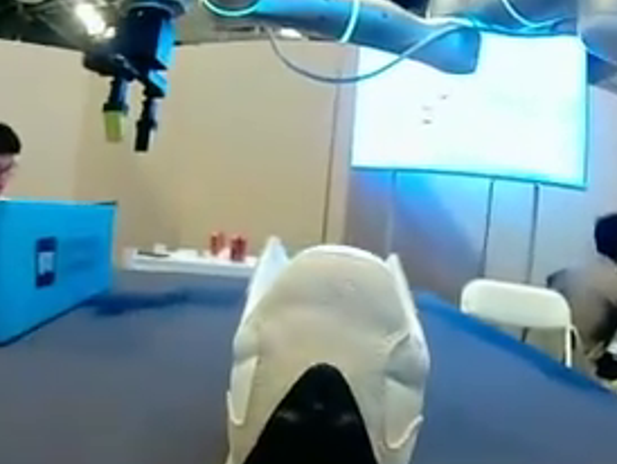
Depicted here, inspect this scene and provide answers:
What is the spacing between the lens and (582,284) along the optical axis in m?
1.84

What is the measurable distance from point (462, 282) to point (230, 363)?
80.88 inches

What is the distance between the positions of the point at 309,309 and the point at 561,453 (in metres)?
0.25

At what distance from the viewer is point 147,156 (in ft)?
8.31

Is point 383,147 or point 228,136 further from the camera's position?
point 228,136

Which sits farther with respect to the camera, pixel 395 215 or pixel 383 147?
pixel 395 215

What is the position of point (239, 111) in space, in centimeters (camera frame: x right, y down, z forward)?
(-35.1, -64.3, 244.0)

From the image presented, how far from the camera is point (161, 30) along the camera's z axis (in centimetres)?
57.1

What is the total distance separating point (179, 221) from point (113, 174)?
1.694 ft

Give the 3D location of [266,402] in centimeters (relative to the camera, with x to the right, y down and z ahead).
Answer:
(-1.4, 5.5, 14.8)

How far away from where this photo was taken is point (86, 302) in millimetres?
617

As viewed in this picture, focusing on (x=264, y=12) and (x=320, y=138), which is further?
(x=320, y=138)

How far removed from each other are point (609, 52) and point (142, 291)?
0.75m

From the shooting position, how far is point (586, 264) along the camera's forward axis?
2113mm

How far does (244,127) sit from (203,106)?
0.854 feet

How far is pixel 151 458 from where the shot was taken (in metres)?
0.23

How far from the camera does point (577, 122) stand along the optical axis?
1589 mm

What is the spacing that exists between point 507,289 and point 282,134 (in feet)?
4.47

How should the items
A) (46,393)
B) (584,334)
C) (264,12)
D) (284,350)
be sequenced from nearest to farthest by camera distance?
(284,350) → (46,393) → (264,12) → (584,334)

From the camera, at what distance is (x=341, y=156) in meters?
2.39

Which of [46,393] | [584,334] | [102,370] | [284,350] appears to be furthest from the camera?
[584,334]

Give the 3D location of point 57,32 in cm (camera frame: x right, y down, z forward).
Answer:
(-273.5, -240.8, 452.8)

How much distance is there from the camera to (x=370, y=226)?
2367mm
